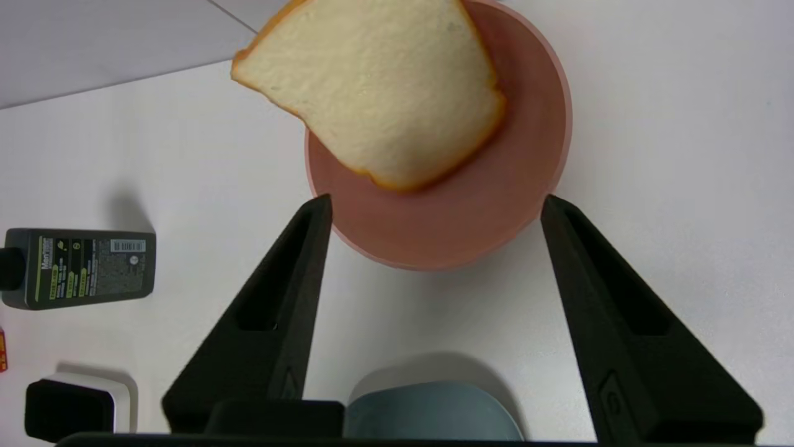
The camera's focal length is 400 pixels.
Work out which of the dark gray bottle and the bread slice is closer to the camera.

The bread slice

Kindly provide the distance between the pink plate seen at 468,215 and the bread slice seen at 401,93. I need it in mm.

~83 millimeters

